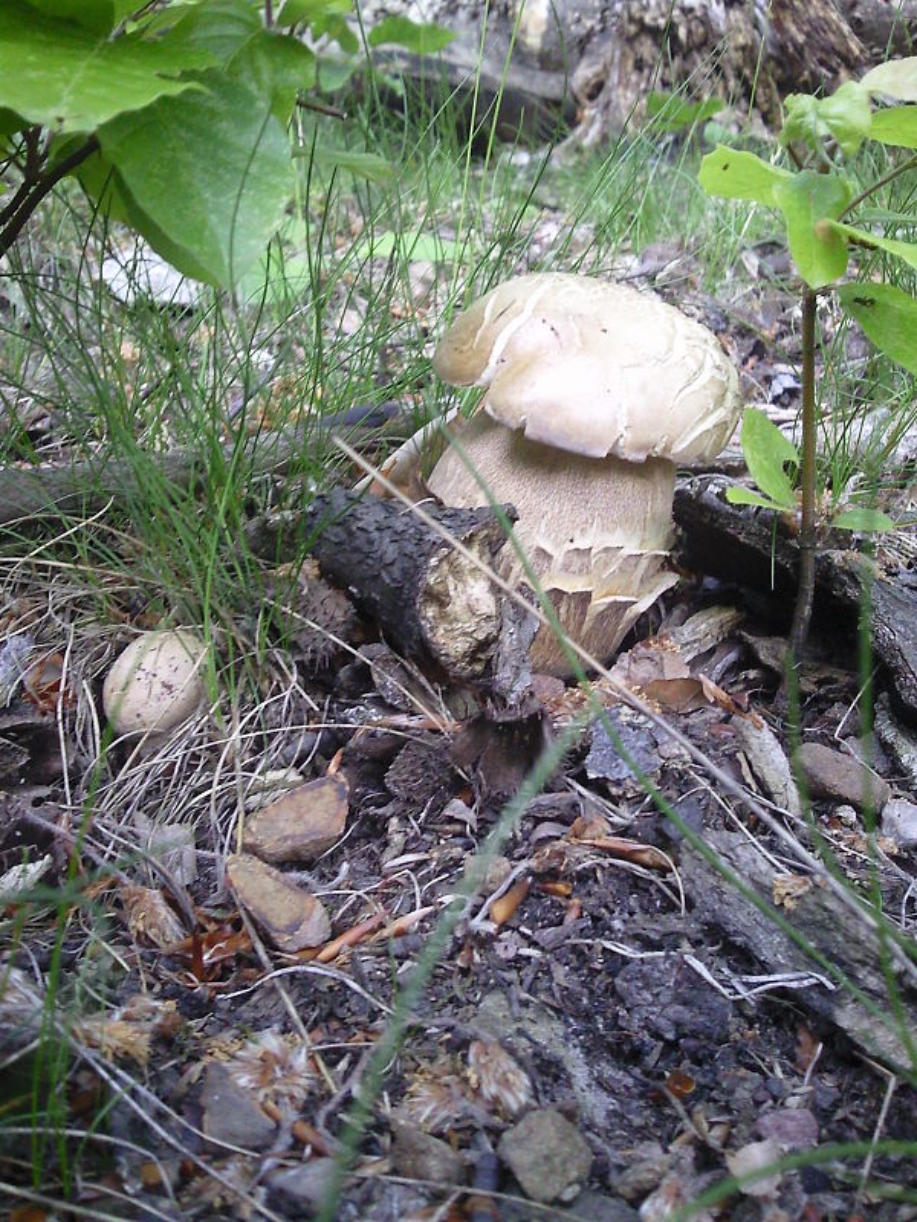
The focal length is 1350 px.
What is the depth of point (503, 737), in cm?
40.0
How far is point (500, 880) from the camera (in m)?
0.37
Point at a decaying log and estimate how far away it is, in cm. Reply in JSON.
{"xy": [410, 575], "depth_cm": 41.1}
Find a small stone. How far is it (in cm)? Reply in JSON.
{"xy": [300, 822], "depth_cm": 38.6}
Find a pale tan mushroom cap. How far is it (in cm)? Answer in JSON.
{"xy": [595, 370], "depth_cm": 41.4}
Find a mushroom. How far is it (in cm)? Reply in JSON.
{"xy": [584, 440], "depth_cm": 41.4}
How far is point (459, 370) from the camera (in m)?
0.44
